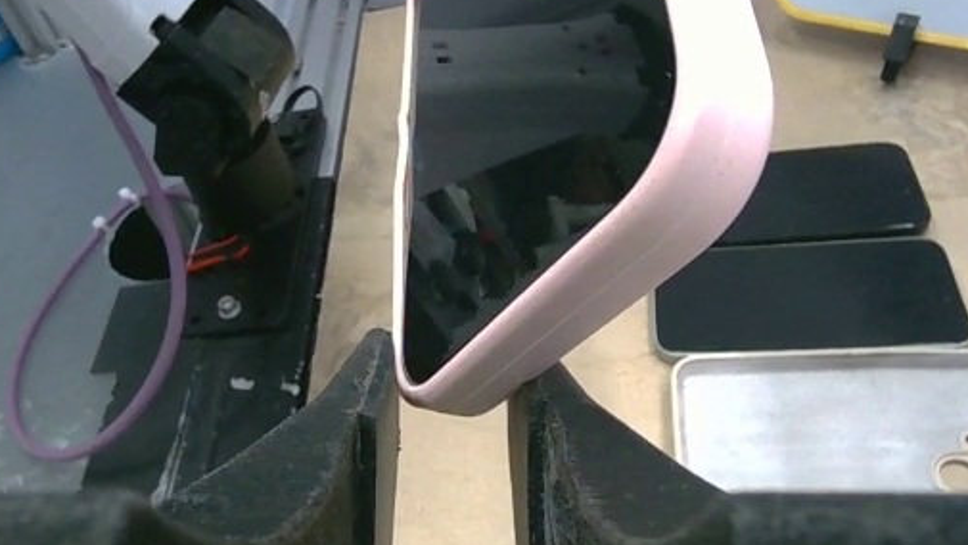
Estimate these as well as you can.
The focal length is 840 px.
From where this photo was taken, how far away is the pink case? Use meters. Around 0.081 m
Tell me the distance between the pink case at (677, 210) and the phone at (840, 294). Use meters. Around 0.372 m
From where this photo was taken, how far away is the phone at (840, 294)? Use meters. Around 0.413 m
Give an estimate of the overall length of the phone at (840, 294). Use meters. Around 0.147 m
